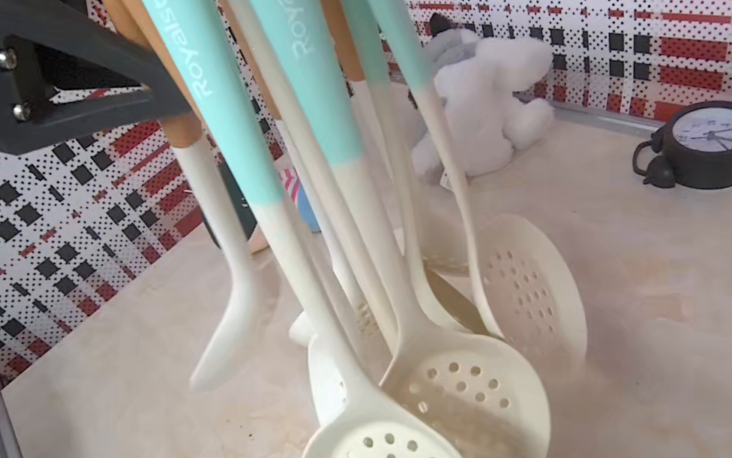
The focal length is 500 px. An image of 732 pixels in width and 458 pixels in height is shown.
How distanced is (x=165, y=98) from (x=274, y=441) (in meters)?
0.348

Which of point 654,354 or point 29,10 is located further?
point 654,354

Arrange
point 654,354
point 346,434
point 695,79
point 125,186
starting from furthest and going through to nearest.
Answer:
1. point 125,186
2. point 695,79
3. point 654,354
4. point 346,434

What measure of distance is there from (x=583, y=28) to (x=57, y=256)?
2.471ft

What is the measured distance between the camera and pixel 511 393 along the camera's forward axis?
0.273m

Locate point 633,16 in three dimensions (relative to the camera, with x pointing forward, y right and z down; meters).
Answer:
(0.586, 0.308, -0.224)

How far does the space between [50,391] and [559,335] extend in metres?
0.616

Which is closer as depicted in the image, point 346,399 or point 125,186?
point 346,399

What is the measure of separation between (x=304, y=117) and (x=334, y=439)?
16.1 cm

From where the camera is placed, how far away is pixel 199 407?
53.0 centimetres

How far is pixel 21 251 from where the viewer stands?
685mm

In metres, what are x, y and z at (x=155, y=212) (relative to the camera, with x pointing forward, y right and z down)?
(0.789, -0.320, -0.020)

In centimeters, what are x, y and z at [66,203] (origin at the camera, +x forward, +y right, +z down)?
(70.5, -40.5, -2.8)

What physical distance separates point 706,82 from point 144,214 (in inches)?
29.98

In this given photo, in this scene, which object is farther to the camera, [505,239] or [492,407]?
[505,239]

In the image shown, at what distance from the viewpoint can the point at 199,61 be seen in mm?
150

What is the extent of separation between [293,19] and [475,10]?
2.160ft

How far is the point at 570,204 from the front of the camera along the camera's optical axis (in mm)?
551

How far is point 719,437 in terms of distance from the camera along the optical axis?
1.136 feet

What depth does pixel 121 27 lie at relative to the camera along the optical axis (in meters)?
0.207

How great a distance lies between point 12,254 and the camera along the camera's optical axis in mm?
680

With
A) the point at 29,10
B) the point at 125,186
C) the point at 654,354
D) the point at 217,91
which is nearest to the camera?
the point at 217,91

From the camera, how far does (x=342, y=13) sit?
19.5cm
